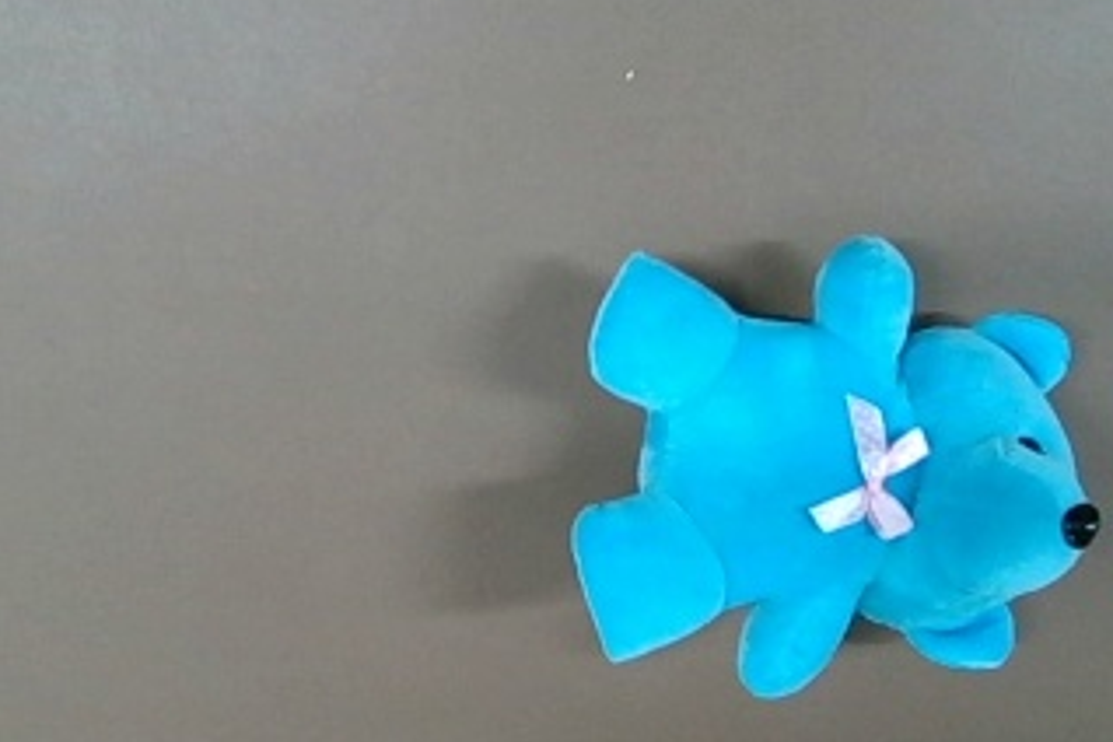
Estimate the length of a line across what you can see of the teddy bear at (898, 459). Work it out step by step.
Real size ≈ 16.4 cm
Endpoints: (637, 480), (1069, 446)
Size in the image = √((1069 − 637)² + (480 − 446)²) = 433 px
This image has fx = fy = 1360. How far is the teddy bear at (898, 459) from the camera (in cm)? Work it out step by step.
Depth = focal length × real size / size in the image = 1360 × 16.4 / 433 = 51.5 cm
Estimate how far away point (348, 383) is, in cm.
55.5
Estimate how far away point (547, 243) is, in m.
0.541
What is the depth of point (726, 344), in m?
0.516
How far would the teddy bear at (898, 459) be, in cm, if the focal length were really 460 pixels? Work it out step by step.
Depth = focal length × real size / size in the image = 460 × 16.4 / 433 = 17.4 cm
